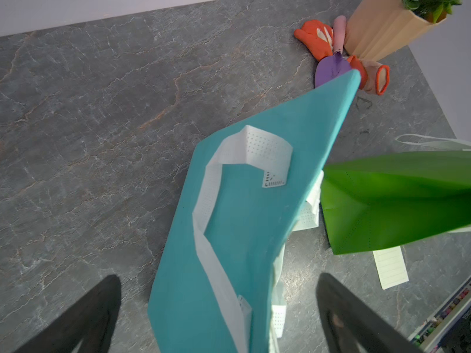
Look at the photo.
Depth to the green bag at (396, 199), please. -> 269 mm
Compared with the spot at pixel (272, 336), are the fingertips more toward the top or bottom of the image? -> top
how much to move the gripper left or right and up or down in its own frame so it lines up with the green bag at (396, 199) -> right: 249 mm and down: 62 mm
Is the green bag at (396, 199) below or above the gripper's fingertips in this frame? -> above
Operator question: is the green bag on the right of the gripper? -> yes
